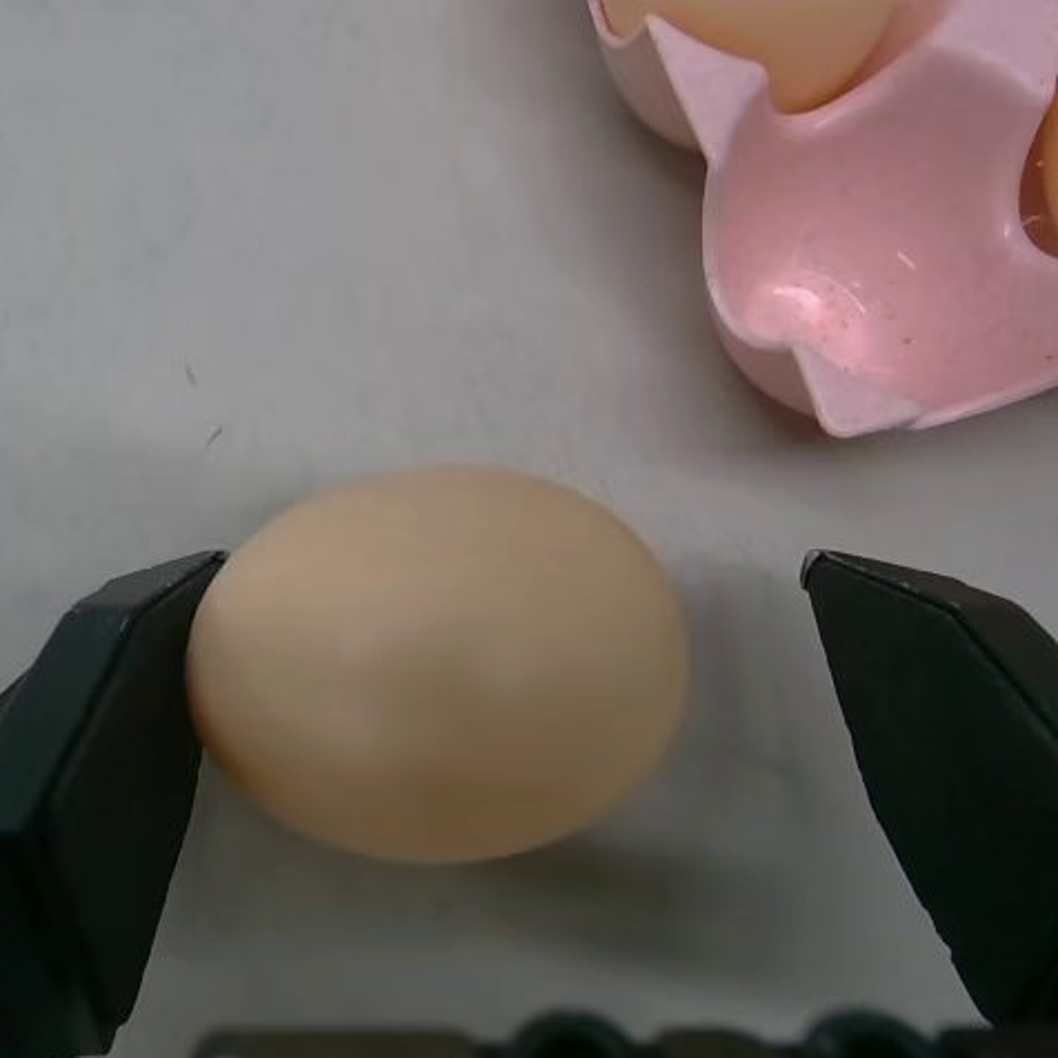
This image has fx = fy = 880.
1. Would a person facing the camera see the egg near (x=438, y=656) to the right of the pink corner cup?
yes
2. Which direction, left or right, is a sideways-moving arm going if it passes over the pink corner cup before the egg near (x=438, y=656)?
left
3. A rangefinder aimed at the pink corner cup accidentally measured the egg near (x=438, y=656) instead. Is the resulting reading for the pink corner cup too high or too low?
too low
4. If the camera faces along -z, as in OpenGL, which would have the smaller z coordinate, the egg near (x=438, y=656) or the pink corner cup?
the pink corner cup
